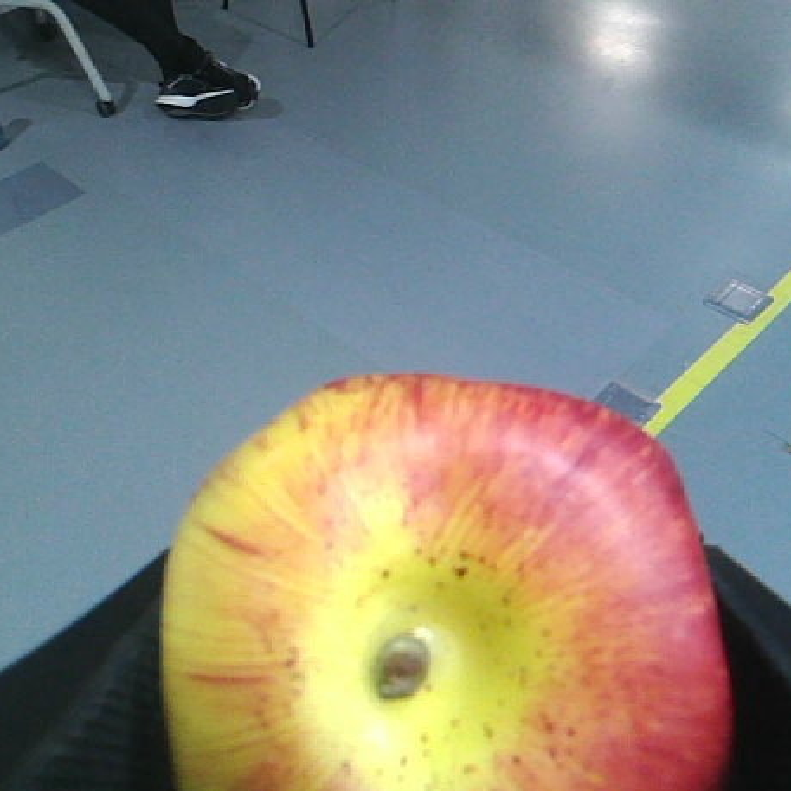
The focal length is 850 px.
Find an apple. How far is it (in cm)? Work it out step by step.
Position in the image: (442, 610)
Endpoints: (165, 602), (713, 602)
Size in pixels = 713 - 165 = 548 px
Physical size ≈ 6.2 cm
Distance from the camera = focal length · physical size / size in pixels = 850 · 6.2 / 548 = 9.6 cm
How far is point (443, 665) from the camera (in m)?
0.10
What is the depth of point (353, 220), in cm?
217.3
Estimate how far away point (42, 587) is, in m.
1.46
